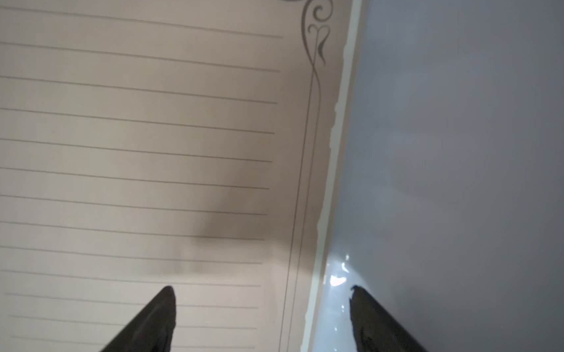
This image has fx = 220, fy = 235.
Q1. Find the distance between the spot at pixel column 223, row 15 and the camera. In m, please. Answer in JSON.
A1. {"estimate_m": 0.083}

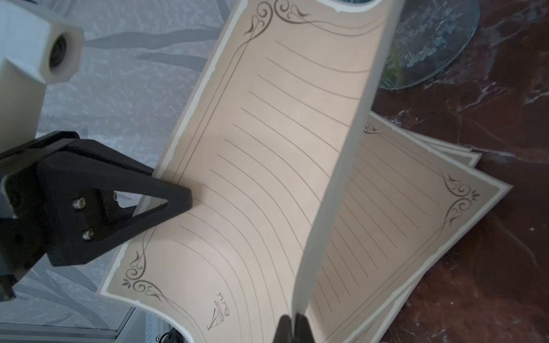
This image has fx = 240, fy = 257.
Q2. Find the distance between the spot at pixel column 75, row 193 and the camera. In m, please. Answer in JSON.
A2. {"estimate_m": 0.150}

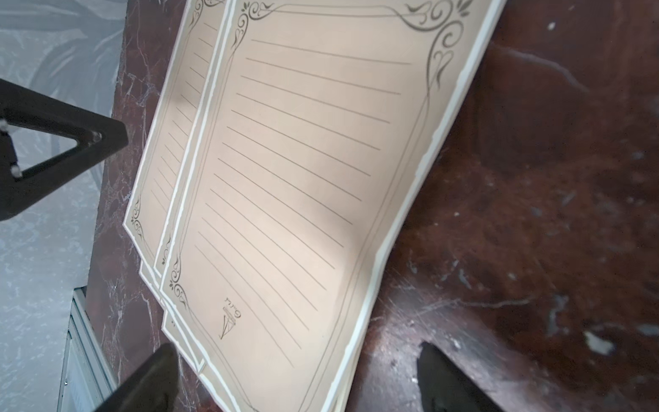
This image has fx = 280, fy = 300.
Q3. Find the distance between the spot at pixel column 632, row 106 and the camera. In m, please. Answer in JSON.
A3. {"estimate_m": 0.098}

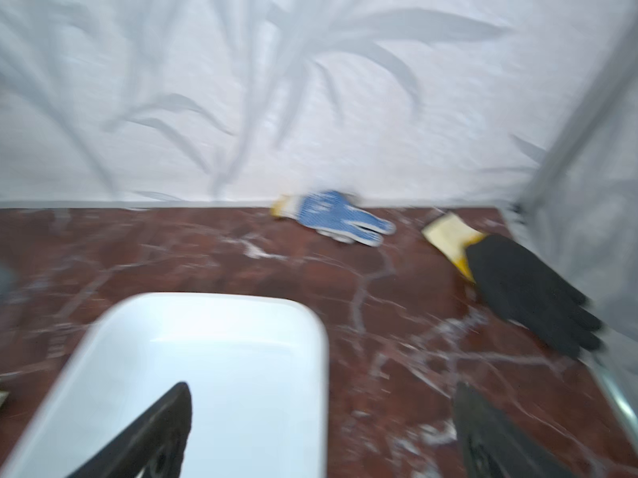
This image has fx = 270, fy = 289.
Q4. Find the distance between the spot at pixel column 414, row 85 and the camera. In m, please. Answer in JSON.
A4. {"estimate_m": 0.400}

